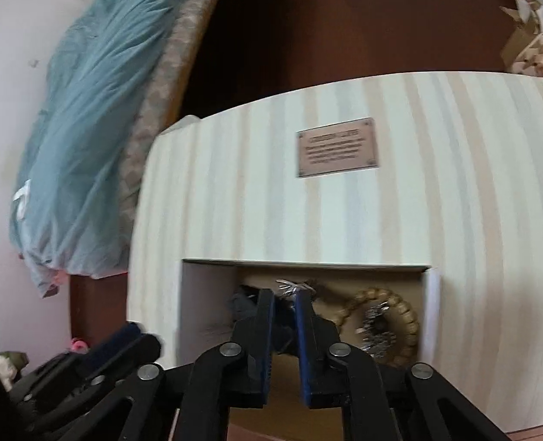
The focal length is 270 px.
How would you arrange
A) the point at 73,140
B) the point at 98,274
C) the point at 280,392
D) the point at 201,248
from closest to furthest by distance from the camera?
the point at 280,392, the point at 201,248, the point at 73,140, the point at 98,274

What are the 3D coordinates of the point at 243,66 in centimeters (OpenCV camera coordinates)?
(-12.4, -65.8, 100.3)

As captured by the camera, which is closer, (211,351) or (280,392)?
(211,351)

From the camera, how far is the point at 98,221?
36.7cm

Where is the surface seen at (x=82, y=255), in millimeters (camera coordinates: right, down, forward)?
(-317, 55, 361)

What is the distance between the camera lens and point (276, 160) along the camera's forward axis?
0.844 feet

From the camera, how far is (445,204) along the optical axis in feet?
0.557

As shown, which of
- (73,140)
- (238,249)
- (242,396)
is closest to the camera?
(242,396)

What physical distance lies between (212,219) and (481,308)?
0.880ft

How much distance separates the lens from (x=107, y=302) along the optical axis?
1.267 m

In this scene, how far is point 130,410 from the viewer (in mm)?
47

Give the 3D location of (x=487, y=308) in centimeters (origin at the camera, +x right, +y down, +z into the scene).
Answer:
(15.6, 6.3, 13.7)

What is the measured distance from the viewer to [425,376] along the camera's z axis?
0.057m

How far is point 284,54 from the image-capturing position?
903 mm

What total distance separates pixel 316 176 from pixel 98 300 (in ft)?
5.444

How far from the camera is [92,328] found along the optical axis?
1367 millimetres

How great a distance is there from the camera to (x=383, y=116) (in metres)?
0.207

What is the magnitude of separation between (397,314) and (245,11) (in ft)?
5.172

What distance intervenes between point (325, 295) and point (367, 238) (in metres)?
0.056

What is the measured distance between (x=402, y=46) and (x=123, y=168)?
87.0 centimetres

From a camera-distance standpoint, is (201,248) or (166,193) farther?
(166,193)

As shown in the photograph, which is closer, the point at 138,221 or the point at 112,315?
the point at 138,221

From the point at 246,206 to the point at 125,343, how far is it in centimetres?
17.2
